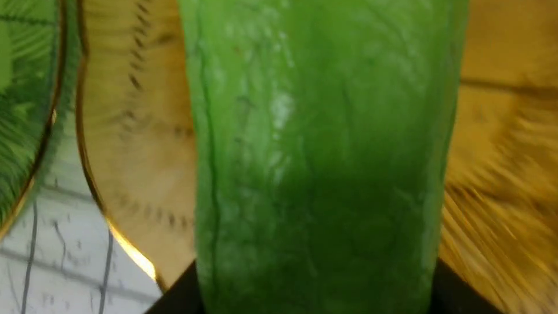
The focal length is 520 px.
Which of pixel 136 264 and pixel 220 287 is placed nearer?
pixel 220 287

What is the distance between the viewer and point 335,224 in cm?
7.5

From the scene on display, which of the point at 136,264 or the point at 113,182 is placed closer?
the point at 113,182

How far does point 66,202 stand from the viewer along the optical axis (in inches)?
10.39

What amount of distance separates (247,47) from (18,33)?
237mm

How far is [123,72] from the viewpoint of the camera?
0.750 feet

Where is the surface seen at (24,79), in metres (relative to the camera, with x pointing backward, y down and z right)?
(-0.269, -0.039, -0.127)

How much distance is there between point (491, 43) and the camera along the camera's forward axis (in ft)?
0.645

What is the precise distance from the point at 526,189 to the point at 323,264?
0.470ft

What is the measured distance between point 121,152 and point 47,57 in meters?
0.077

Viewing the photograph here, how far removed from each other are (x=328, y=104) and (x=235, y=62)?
0.58 inches

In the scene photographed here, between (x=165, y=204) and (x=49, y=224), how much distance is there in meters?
0.081

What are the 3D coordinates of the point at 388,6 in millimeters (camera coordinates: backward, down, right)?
(-70, -20, 15)

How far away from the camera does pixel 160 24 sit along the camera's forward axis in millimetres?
233

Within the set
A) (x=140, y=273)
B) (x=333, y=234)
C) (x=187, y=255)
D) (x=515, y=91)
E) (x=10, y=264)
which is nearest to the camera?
(x=333, y=234)

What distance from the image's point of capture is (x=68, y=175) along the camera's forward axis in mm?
263

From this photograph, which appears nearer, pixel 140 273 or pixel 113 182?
pixel 113 182

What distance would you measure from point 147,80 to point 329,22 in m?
0.178

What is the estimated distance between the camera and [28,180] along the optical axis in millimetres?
264

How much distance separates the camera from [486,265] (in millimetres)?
197

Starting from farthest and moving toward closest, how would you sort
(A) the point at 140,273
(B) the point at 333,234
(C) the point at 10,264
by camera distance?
(C) the point at 10,264, (A) the point at 140,273, (B) the point at 333,234

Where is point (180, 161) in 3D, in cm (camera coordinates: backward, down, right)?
(-23.4, 0.2, -4.3)

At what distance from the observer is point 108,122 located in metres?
0.222
